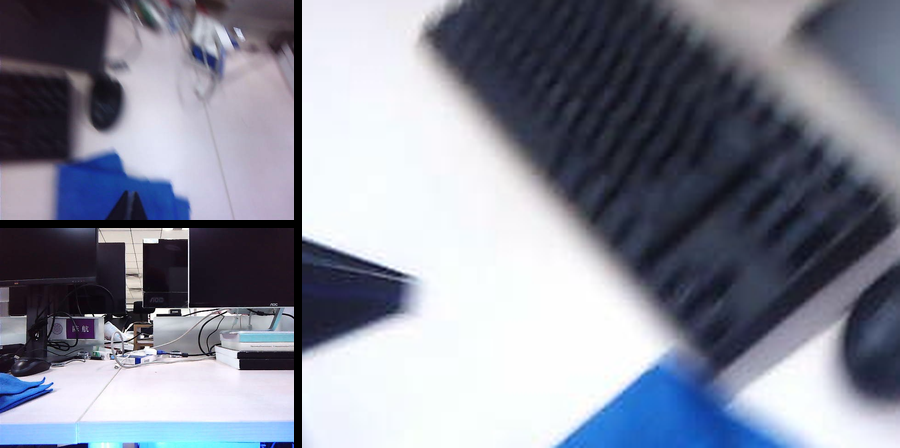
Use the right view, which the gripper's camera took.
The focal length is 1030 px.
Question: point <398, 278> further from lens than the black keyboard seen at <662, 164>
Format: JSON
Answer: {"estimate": false}

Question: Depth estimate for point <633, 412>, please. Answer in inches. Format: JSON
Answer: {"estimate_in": 20}

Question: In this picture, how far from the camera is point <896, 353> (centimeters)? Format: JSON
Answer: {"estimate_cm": 49}

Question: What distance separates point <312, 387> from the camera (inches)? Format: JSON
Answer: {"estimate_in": 25}

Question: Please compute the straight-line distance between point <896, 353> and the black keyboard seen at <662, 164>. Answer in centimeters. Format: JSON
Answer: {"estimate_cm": 18}

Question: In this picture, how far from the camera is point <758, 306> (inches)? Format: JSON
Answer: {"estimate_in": 21}

